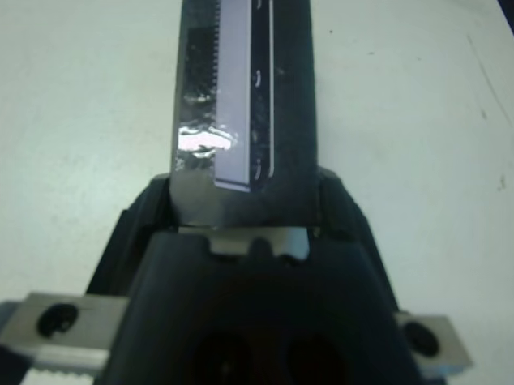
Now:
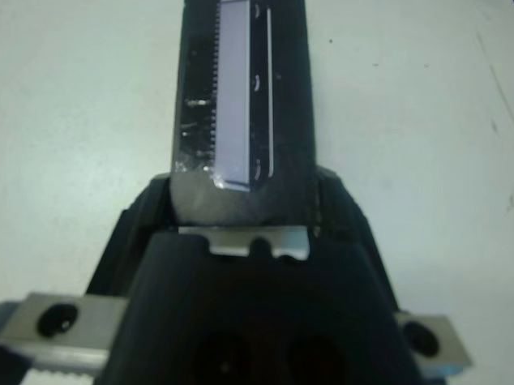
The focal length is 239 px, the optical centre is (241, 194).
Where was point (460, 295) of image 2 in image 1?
[446, 260]
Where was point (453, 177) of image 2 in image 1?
[440, 151]
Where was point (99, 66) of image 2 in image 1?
[126, 27]
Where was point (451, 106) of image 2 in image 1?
[439, 92]
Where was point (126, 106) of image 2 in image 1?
[144, 59]
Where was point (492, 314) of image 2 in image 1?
[481, 284]
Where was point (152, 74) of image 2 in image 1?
[170, 38]
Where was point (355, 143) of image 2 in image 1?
[347, 112]
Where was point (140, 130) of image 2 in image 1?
[154, 79]
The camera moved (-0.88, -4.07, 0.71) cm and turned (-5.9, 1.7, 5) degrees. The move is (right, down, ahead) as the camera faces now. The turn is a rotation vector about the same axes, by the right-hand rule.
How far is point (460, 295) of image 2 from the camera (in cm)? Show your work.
Same point in image 1: (446, 260)
Lens distortion: too large to triangulate
Depth by eye ≈ 12.2 cm
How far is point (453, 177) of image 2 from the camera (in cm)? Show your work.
Same point in image 1: (440, 151)
Lens distortion: small
With the camera's turn undone = (440, 151) rotated by (5.9, -1.7, -5) degrees = (428, 109)
Disparity in y = 109 - 177 = -68 px
Pixels from centre = 109 - 194 = -85 px
Depth = (focal length · move down - pixels from centre · move ahead) / disparity = (239 · (-4.07) - (-85) · 0.71) / (-68) = (-972.73 - (-60.35)) / (-68) = -912.38 / (-68) = 13.4 cm
